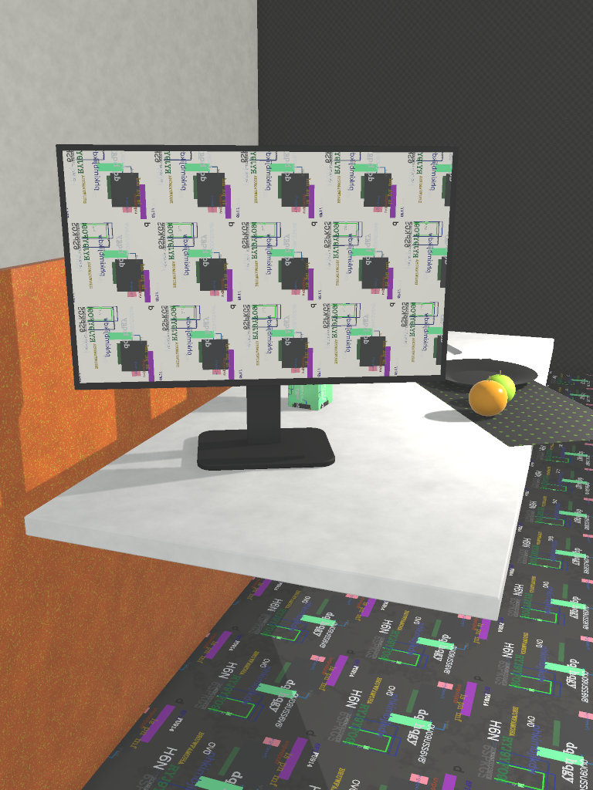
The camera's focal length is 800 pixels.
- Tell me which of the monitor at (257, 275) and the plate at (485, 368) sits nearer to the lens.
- The monitor
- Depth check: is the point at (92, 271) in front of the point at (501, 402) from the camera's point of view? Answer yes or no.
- Yes
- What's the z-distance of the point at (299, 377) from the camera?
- 1.30 m
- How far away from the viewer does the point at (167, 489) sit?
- 1.17 m
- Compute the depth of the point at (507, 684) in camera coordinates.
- 1.85 m
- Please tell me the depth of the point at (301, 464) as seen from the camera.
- 1.25 m
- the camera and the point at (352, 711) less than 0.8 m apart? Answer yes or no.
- No
